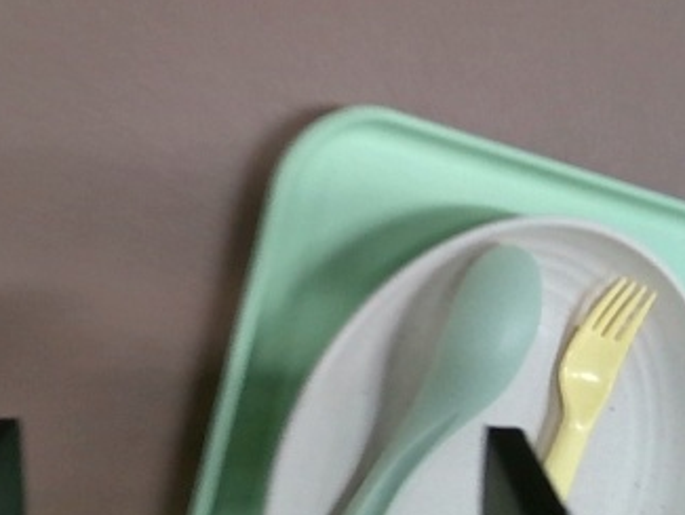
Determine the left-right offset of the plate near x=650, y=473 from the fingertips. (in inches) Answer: 5.8 in to the right
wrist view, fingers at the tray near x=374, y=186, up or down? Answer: up
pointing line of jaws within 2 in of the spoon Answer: no
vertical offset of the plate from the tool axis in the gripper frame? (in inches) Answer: 2.9 in down
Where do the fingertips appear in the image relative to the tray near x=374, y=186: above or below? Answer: below
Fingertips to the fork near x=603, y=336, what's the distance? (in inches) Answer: about 7.3 in
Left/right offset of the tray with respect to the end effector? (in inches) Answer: 1.3 in to the right
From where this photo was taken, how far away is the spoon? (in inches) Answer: about 10.3 in
